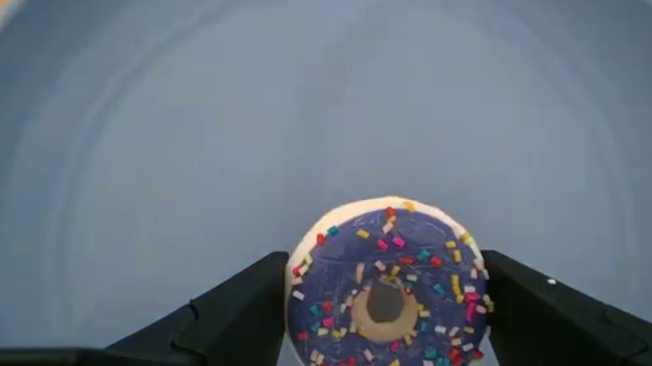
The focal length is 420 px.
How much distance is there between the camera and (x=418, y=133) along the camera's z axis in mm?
115

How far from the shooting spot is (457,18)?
0.381 feet

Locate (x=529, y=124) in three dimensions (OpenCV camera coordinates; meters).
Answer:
(0.055, -0.016, 0.112)

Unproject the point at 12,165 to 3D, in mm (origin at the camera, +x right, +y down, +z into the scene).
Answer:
(-74, -4, 104)

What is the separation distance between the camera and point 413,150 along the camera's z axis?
114 mm

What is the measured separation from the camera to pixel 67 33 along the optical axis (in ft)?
0.34

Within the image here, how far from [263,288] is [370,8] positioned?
80mm

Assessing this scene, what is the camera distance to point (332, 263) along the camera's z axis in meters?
0.09

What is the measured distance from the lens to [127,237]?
0.11 m

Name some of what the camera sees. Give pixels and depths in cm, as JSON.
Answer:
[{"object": "small purple-iced donut", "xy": [387, 302], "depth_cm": 9.0}]

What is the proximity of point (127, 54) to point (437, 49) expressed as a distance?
81 millimetres

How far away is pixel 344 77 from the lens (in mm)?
117

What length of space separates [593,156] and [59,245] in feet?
0.46

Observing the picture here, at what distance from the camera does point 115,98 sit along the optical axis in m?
0.11

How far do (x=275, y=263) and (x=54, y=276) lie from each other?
57mm
